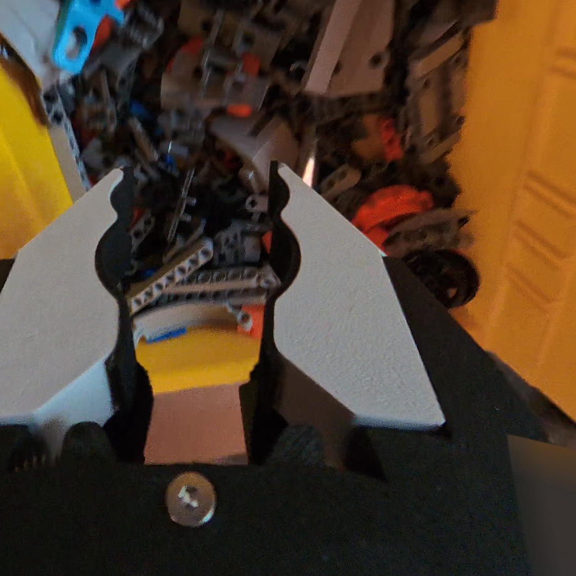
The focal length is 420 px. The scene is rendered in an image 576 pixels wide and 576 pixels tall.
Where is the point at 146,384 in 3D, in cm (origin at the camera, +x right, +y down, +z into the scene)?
(-7.7, 4.9, 22.4)

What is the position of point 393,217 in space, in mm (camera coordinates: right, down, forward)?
(47, -36, 208)

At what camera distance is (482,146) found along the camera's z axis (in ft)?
0.64

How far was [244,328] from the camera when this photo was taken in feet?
0.75

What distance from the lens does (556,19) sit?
0.14m

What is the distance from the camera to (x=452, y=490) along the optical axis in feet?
0.22

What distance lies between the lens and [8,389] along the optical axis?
0.06 metres

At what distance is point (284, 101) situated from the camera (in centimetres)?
17.3

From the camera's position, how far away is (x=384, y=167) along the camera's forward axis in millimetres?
211

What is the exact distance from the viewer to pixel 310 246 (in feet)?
0.32

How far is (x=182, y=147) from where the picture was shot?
174mm

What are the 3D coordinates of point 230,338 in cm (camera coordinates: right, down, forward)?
(-3.5, 2.5, 24.2)
